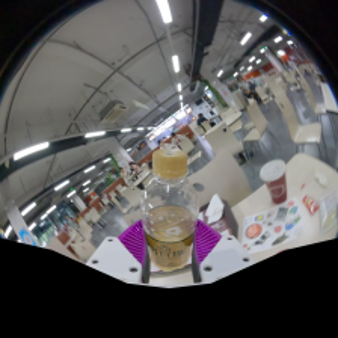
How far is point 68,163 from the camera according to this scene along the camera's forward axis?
500.0 cm

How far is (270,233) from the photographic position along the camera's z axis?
0.247 metres

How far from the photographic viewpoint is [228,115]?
2.591 meters

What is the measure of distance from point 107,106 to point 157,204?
442.8 centimetres

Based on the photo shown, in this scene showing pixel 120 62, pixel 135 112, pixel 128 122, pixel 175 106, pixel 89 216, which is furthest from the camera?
pixel 175 106

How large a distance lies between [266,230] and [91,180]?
8.247 meters

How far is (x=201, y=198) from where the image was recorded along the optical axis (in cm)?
73.1

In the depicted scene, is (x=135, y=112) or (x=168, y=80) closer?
(x=168, y=80)

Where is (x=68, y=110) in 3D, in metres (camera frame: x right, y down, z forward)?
(-3.069, -1.740, 2.776)

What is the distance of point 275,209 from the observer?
0.981 ft

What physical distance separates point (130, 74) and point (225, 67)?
17.979 ft

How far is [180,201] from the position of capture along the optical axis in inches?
3.58

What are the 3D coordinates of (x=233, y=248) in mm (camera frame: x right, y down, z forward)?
(45, 57, 73)

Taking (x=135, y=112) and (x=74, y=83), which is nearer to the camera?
(x=74, y=83)

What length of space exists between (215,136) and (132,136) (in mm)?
6822

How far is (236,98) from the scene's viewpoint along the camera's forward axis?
16.015ft

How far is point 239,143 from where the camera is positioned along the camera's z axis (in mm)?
1461

